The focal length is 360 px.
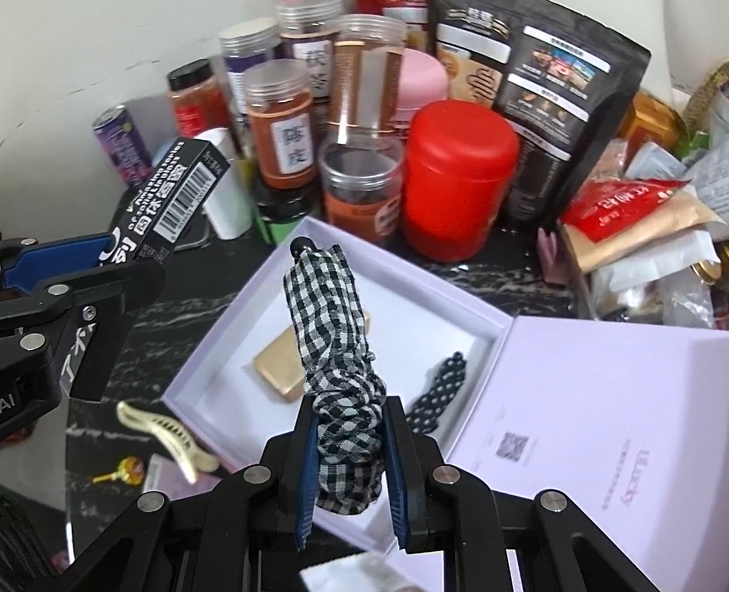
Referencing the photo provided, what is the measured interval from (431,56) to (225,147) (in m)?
0.24

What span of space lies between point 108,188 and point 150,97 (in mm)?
206

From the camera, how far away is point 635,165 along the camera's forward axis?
1.137 ft

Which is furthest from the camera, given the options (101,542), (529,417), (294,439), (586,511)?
(529,417)

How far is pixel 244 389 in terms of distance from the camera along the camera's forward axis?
314 millimetres

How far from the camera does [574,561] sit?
0.04 meters

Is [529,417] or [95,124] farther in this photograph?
[95,124]

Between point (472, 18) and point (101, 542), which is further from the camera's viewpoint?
point (472, 18)

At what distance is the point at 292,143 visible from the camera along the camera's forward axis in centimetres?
28.8

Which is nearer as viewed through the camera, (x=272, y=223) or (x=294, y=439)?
(x=294, y=439)

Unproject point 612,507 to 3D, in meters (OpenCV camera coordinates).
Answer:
(0.140, 0.115, 0.135)

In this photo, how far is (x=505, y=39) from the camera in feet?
0.84

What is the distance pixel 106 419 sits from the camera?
0.30 metres

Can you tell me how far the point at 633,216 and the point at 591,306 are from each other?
0.330 feet

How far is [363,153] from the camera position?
11.64 inches

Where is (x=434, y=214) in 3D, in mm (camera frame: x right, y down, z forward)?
(66, -77, 325)

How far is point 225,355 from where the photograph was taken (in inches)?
12.68

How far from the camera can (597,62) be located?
0.679 feet

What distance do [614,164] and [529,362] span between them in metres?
0.32

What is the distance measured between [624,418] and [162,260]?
0.26 m

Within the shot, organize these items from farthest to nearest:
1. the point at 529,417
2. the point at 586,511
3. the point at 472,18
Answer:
the point at 472,18 → the point at 529,417 → the point at 586,511

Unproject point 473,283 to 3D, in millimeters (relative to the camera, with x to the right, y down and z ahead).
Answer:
(119, -14, 373)

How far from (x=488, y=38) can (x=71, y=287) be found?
381 mm
